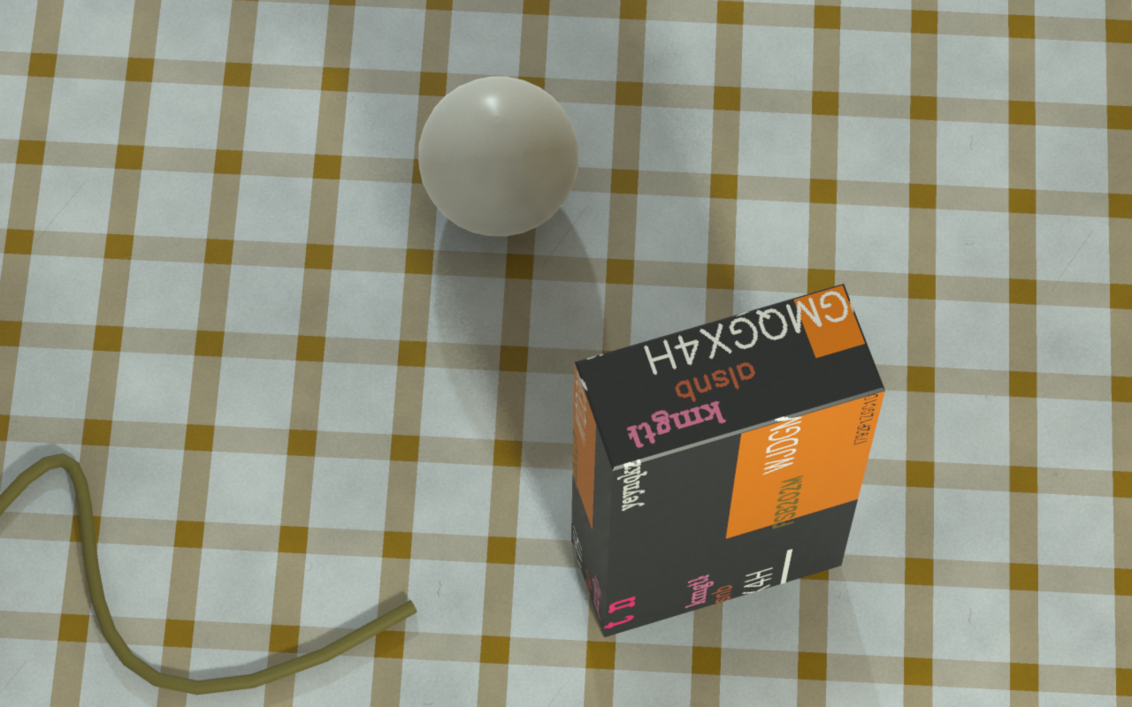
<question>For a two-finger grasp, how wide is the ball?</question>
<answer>~5.6 centimetres</answer>
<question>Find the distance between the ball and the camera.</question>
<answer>~111.2 centimetres</answer>
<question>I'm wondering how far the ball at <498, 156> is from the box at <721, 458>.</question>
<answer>~18.4 centimetres</answer>
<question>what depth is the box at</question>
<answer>~97.4 centimetres</answer>
